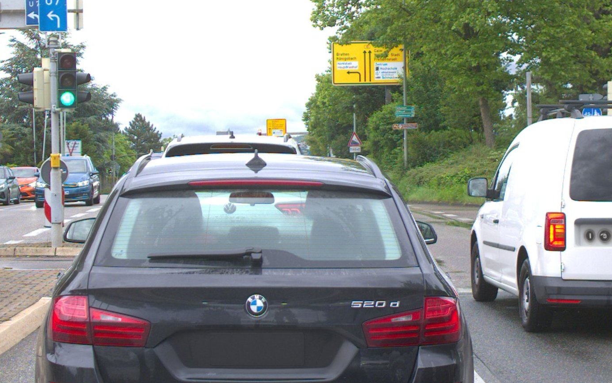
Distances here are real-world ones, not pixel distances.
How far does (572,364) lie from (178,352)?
6.15 meters

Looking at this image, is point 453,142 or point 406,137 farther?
point 406,137

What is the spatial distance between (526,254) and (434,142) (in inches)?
1890

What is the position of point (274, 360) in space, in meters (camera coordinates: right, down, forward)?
(-0.12, 0.62, 5.63)

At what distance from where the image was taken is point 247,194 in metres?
6.04

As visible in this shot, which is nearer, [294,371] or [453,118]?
[294,371]

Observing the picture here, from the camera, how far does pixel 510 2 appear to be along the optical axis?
5299cm

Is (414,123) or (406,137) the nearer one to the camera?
(414,123)

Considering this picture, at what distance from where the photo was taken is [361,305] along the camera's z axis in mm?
5637

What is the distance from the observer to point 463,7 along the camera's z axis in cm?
5508

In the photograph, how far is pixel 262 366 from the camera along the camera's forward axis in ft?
18.5

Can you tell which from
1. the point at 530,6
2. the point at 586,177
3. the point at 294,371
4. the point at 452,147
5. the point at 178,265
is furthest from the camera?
the point at 452,147

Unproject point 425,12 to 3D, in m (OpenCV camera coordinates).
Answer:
(4.51, -6.72, 57.48)

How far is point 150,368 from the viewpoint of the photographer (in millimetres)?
5654

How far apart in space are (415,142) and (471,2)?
40.3ft

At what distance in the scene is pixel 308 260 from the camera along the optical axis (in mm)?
5795

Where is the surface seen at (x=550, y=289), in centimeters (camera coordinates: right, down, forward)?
(195, 78, 1218)

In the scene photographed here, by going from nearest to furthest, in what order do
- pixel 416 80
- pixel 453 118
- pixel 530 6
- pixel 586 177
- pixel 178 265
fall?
pixel 178 265, pixel 586 177, pixel 530 6, pixel 453 118, pixel 416 80

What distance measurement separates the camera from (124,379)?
5.64 metres

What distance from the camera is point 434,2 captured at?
58.3 metres

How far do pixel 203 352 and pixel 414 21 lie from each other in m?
50.0

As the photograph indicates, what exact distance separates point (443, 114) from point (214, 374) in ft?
195

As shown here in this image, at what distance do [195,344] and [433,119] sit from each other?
2369 inches
